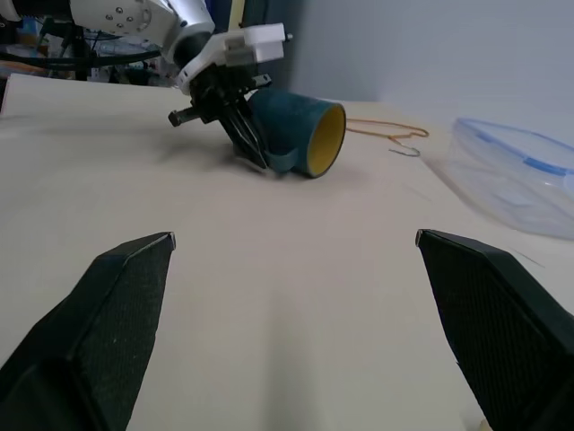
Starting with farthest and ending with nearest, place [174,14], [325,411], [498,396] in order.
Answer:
[174,14] → [325,411] → [498,396]

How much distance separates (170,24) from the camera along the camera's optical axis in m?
0.344

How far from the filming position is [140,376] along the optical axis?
76 millimetres

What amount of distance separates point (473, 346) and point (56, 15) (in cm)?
40.0

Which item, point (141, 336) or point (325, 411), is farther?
point (325, 411)

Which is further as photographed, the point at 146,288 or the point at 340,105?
the point at 340,105

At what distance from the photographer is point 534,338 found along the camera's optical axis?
58 millimetres

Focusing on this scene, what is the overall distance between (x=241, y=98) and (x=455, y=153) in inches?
12.44

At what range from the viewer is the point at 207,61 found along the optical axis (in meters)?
0.314

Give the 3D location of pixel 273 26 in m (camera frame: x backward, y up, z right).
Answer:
(-0.296, 0.159, -0.007)

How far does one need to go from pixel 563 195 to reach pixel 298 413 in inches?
14.05

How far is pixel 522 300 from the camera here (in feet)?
0.203

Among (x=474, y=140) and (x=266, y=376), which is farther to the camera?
(x=474, y=140)

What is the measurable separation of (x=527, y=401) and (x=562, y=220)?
15.99 inches

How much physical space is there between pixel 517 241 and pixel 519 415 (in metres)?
0.336

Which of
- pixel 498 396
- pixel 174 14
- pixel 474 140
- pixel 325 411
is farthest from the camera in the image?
pixel 474 140

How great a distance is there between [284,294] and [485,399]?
0.504 feet

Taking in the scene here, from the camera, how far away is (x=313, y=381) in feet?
0.548

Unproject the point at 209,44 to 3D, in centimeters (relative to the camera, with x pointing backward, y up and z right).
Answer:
(-30.8, 15.0, -6.4)

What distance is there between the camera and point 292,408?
15.4 centimetres

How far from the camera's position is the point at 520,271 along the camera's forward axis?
68 mm

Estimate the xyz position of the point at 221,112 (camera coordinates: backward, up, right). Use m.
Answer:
(-0.341, 0.099, -0.059)

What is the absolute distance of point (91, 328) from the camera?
0.188 ft
